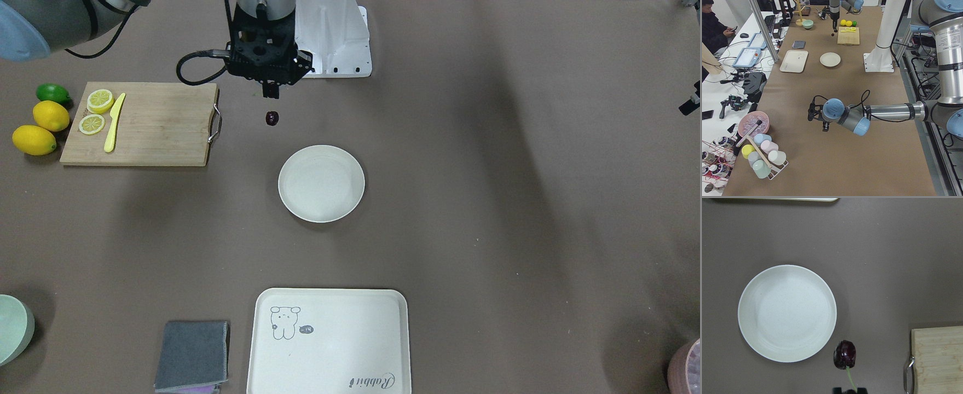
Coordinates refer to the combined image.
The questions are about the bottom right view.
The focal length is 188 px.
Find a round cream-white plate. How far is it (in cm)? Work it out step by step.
Position in the image: (787, 312)
Edge pixels: (737, 313), (836, 313)
Size in pixels = 836 − 737 = 99 px
Physical size ≈ 19.8 cm
Distance = focal length × physical size / size in pixels = 188 × 19.8 / 99 = 37.6 cm
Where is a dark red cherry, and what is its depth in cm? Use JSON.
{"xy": [845, 354], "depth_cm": 18.4}
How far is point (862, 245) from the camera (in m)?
0.43
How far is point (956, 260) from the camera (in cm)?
45.0
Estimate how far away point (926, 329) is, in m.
0.43
